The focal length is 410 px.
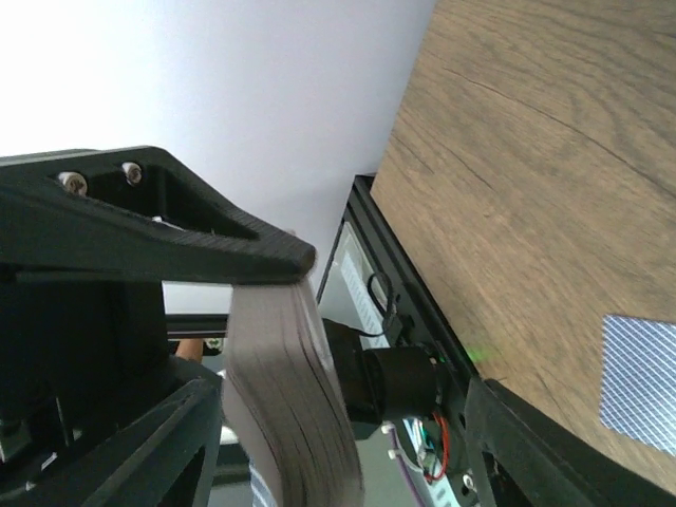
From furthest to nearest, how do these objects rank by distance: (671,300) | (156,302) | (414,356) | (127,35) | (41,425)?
(127,35) > (414,356) > (671,300) > (156,302) > (41,425)

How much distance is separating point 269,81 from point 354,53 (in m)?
0.103

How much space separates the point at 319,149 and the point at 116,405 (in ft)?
1.460

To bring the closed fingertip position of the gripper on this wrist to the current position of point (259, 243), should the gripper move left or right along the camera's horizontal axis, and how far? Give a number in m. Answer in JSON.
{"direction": "left", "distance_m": 0.021}

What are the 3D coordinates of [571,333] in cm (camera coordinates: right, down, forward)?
(14.4, 4.9, 25.0)

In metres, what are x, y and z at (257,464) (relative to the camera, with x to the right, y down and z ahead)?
(-0.014, 0.038, 0.074)

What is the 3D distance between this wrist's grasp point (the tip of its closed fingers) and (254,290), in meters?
0.033

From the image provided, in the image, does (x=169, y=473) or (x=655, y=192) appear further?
(x=655, y=192)

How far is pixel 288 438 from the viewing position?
0.074 metres

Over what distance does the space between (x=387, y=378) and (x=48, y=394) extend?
25.6 centimetres

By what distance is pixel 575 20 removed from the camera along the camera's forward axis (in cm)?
25.5

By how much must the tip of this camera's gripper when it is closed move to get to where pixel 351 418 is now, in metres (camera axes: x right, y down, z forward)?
(0.010, 0.086, 0.205)

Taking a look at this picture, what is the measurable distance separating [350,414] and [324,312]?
0.382 metres

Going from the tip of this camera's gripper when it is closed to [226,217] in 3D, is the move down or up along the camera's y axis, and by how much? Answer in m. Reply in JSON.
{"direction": "up", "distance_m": 0.045}

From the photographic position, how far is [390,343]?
443mm

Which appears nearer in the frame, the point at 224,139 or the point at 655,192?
the point at 655,192

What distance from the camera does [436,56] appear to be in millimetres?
399

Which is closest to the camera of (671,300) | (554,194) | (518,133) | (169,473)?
(169,473)

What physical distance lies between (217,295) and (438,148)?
0.435 m

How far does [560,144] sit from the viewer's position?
26.3 cm

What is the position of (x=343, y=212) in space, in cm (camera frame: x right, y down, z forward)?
(1.2, -6.1, 62.1)

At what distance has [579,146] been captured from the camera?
25.0 cm

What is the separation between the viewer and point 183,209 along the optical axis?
0.130 metres

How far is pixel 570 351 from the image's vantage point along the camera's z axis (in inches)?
9.85

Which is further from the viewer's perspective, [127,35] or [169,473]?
[127,35]

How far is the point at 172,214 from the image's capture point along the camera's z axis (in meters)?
0.133

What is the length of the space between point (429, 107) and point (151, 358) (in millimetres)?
350
